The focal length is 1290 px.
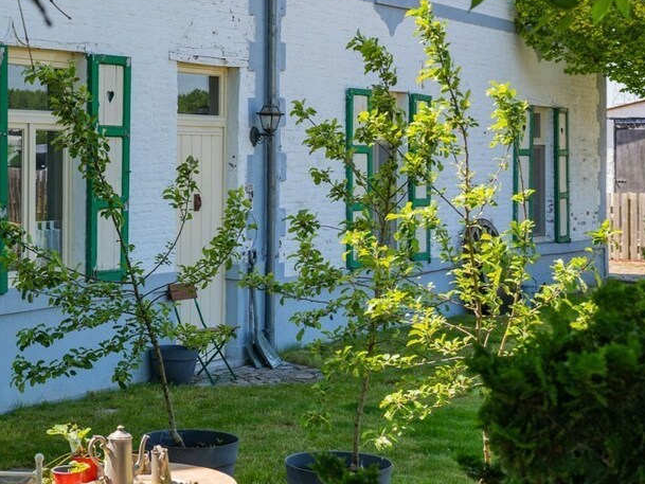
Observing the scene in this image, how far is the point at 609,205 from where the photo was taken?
75.5 feet

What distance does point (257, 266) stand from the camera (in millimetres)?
11850

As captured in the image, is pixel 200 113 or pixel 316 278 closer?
pixel 316 278

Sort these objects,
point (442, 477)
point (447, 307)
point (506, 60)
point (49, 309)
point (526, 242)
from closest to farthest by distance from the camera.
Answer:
point (526, 242)
point (442, 477)
point (49, 309)
point (447, 307)
point (506, 60)

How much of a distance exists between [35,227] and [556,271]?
15.6ft

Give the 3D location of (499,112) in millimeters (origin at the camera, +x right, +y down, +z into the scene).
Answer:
(860, -633, 6370)

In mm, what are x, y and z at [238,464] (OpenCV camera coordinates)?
(-530, 1394, 8178)

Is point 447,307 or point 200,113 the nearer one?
point 200,113

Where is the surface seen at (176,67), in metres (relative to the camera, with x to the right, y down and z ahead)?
(-1.23, -1.48, 10.79)

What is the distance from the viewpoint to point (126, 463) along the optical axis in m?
5.40

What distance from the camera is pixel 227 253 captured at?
7.30 m

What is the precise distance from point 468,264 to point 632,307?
3.24 m

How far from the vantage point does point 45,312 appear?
31.7ft

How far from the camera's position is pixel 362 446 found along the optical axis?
831cm

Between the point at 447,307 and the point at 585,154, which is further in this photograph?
the point at 585,154

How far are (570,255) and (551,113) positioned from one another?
6.47 ft

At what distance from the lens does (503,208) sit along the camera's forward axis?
16368mm

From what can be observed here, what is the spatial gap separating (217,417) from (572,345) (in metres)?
6.63

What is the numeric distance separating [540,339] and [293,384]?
800 centimetres

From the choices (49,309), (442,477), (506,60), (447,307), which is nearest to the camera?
(442,477)

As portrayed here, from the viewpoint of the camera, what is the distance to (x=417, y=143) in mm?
6462

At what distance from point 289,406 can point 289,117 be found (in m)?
3.13

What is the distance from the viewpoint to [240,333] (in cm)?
1178
